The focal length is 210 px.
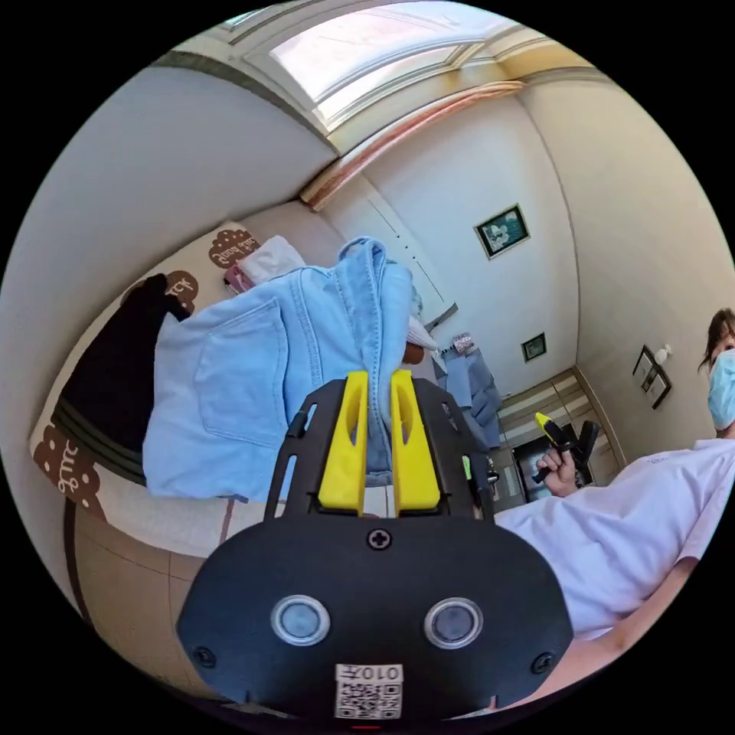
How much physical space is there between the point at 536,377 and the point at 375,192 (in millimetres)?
5092

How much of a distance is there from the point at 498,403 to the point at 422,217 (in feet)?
13.864

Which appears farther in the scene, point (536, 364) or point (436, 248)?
point (536, 364)

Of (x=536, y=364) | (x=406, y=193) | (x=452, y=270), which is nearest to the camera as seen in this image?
(x=406, y=193)

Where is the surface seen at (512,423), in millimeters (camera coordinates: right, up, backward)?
(3500, -1215, -4579)

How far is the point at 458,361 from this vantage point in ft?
10.836

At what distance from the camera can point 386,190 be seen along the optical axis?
1.763m

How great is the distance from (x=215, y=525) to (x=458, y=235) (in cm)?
304.3

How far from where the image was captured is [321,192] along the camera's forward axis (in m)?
1.423

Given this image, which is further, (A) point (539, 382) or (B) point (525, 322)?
(A) point (539, 382)

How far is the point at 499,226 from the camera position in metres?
2.007

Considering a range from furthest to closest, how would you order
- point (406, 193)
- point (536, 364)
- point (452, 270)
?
1. point (536, 364)
2. point (452, 270)
3. point (406, 193)

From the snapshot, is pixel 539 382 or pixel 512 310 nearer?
pixel 512 310

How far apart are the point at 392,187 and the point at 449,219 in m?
0.744

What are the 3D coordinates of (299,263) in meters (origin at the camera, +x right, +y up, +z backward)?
(-0.273, 0.418, -0.726)

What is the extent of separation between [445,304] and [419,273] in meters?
0.629

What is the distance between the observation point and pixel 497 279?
2.582 m

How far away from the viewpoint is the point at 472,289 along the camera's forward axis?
2.708 meters

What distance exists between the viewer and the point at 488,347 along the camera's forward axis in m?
3.535

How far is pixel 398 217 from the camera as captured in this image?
1.997 metres

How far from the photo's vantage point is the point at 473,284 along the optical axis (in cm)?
264.9

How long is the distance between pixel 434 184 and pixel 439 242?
69.7cm

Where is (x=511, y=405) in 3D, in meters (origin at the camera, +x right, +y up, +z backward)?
(3.564, -0.802, -4.780)
